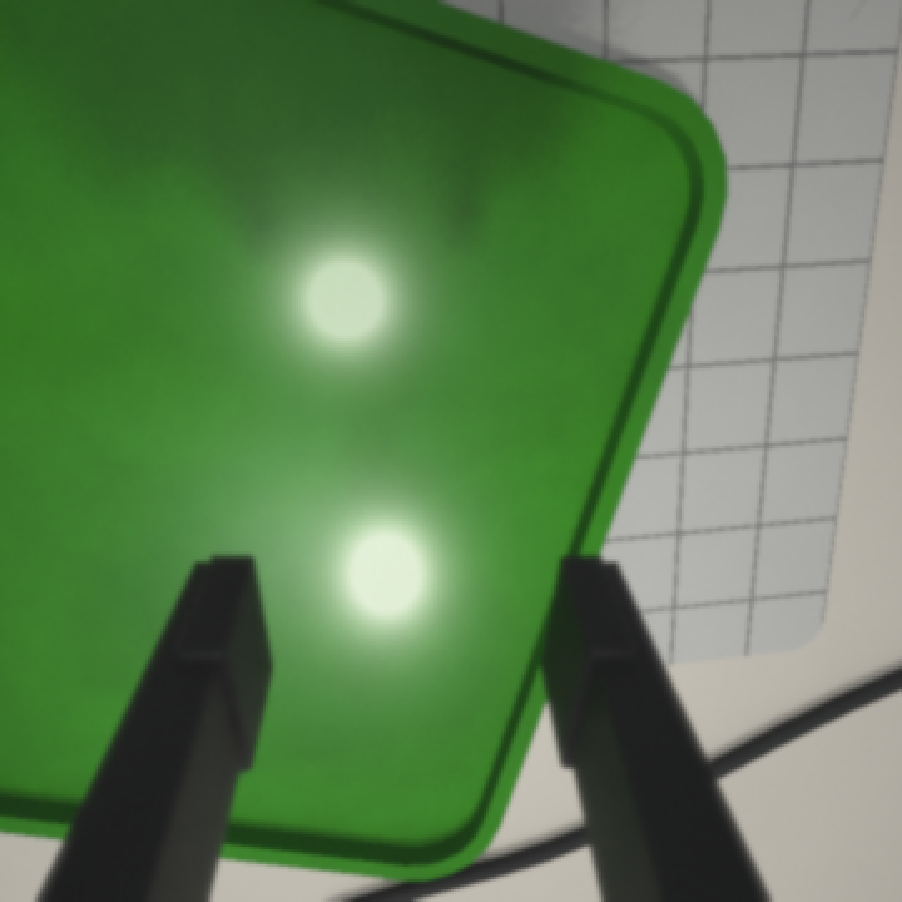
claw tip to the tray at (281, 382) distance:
10.0 centimetres
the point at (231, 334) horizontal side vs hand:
Left
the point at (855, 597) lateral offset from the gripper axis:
Right: 14.4 centimetres
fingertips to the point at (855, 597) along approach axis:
8.7 centimetres
